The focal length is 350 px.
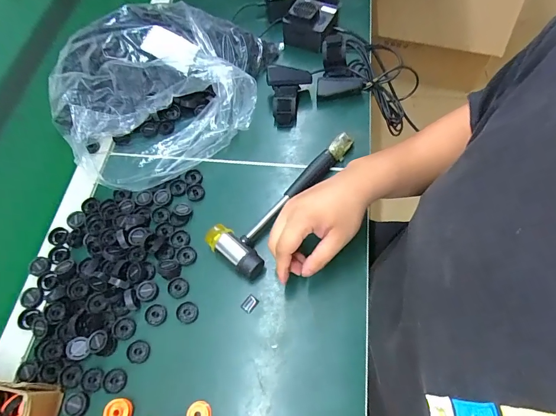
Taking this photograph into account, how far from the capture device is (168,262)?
444 mm

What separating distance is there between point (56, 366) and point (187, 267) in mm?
180

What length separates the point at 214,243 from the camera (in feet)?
1.429

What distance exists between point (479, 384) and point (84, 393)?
0.392m

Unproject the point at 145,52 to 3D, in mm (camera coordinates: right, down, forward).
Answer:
(-198, -232, 518)

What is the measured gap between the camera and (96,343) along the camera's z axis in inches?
15.66

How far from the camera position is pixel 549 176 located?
0.676ft

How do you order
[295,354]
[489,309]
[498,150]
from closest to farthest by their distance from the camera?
[489,309]
[498,150]
[295,354]

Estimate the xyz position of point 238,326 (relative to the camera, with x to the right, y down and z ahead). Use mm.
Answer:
(-47, 141, 412)

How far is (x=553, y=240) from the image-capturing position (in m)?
0.192

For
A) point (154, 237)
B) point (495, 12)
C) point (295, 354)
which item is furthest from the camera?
point (495, 12)

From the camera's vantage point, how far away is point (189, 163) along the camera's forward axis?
51.2 centimetres

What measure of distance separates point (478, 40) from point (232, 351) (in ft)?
4.175

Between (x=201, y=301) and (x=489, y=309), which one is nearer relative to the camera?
(x=489, y=309)

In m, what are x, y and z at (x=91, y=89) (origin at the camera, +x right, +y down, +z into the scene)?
(-0.276, -0.175, 0.513)

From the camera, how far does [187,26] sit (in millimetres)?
540

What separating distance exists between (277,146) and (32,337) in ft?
1.313

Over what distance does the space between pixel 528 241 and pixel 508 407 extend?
0.316 feet

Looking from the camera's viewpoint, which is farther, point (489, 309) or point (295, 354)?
point (295, 354)

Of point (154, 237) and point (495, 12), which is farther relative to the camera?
point (495, 12)

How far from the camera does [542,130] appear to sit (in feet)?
0.735

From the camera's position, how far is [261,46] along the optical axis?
0.573 m
